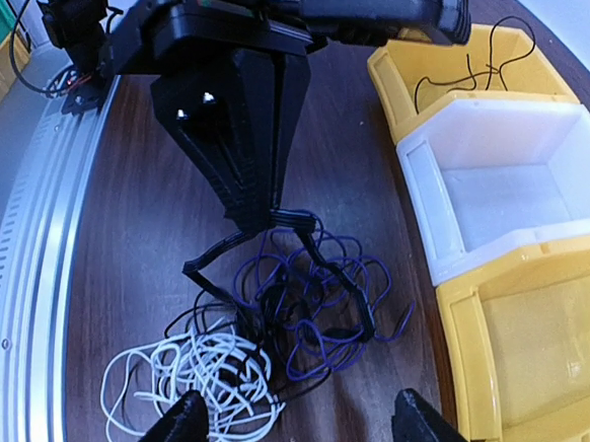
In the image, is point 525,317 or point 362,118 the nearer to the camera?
point 525,317

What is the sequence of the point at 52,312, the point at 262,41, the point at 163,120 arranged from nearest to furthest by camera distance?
the point at 262,41 → the point at 163,120 → the point at 52,312

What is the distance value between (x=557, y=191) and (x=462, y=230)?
0.124 meters

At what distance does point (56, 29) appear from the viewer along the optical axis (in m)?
0.307

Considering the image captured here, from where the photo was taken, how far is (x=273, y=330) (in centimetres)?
22.4

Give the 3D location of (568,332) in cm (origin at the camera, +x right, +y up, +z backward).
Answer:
(21.9, -8.8, -20.5)

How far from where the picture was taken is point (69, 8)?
29.9 centimetres

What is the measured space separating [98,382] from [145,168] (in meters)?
0.203

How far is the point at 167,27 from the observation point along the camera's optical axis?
0.335ft

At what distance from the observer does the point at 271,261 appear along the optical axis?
0.856 ft

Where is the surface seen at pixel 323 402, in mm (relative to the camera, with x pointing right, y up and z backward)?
(19, -121, -207)

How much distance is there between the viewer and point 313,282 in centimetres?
23.8

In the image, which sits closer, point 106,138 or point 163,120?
point 163,120

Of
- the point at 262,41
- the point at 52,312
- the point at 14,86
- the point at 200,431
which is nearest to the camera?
the point at 200,431

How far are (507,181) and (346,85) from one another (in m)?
0.195

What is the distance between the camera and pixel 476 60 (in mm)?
307

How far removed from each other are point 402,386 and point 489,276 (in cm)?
9.4

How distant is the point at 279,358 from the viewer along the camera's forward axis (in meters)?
0.222

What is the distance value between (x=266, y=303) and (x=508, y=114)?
0.768ft

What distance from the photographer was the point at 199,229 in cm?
27.9

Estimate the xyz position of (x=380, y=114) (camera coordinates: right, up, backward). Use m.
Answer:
(0.086, 0.108, -0.328)

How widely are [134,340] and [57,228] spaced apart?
0.507ft
